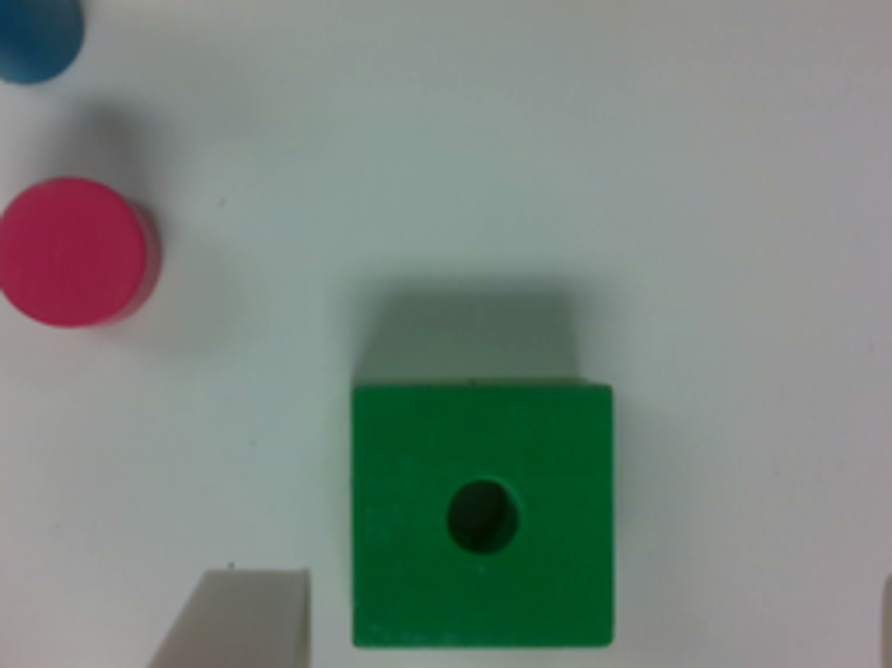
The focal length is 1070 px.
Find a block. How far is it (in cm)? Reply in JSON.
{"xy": [484, 480], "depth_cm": 24.6}
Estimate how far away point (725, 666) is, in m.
0.276
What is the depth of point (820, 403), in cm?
27.6
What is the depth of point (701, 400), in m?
0.275
